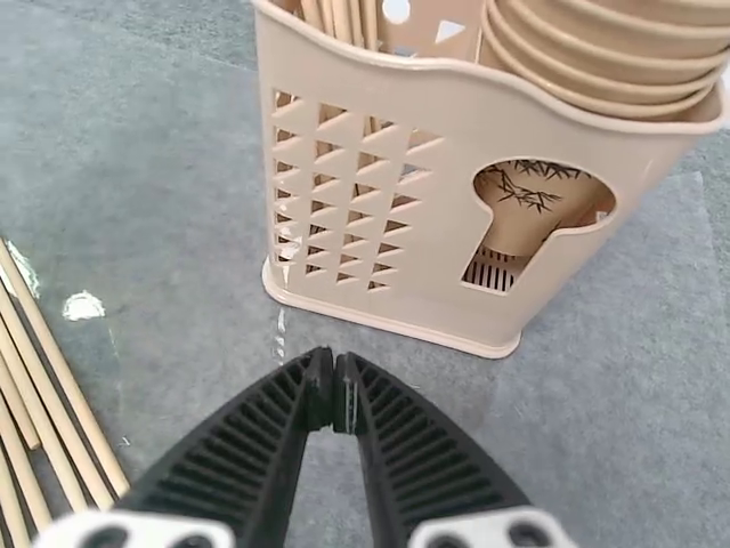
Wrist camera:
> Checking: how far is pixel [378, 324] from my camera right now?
27.3 centimetres.
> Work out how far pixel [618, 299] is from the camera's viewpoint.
31.7 centimetres.
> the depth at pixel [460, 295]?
24.0 centimetres.
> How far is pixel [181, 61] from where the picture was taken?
37.4 centimetres.
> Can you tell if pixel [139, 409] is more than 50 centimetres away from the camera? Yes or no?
No.
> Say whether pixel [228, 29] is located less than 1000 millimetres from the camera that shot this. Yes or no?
Yes.
